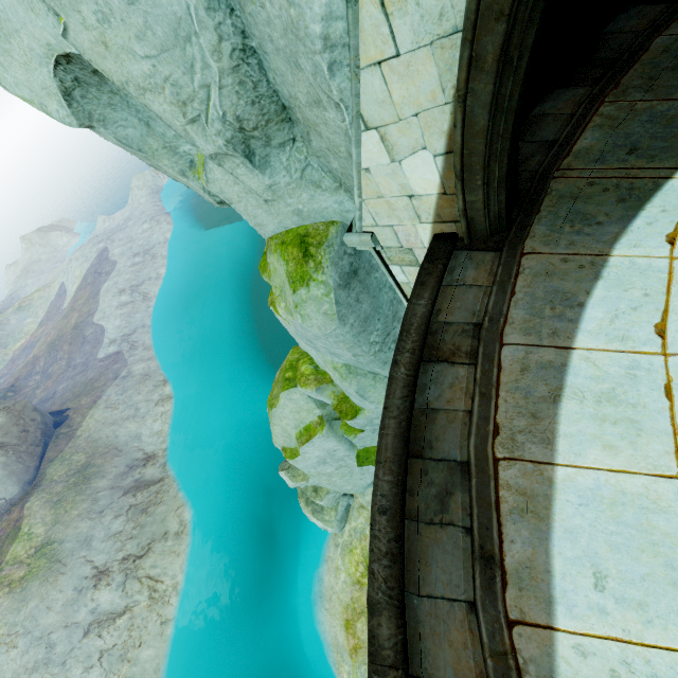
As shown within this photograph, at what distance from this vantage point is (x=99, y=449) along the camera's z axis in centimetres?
2702

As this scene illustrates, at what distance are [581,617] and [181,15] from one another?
17.0 ft

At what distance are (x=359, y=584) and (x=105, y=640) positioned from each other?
52.0ft

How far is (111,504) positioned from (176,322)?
20.0 metres

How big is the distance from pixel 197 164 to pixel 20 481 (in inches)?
1211

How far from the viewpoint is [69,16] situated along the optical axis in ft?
9.60

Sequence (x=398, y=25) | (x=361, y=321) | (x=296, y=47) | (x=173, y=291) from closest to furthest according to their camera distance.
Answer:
(x=398, y=25) < (x=296, y=47) < (x=361, y=321) < (x=173, y=291)

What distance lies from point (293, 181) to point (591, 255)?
357cm

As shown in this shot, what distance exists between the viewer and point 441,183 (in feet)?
10.6

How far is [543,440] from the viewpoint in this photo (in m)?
2.53

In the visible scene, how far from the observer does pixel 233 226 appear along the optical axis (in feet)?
145

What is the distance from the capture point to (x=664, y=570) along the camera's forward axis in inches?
76.9

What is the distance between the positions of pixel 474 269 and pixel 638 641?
9.52 feet

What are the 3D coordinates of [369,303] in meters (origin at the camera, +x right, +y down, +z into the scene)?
(0.54, -0.63, 6.06)

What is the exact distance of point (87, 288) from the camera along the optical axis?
4597 centimetres

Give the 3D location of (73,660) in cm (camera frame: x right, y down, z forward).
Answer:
(-1467, 1777, 1873)

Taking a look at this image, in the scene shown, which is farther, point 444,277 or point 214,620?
point 214,620

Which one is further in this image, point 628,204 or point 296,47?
point 628,204

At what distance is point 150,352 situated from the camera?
117 ft

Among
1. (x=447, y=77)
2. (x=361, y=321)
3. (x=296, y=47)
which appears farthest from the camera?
(x=361, y=321)

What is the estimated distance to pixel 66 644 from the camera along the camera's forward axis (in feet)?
62.3

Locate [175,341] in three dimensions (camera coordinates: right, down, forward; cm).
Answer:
(-1750, 28, 3625)

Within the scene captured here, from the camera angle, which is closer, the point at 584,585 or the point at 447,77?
the point at 584,585
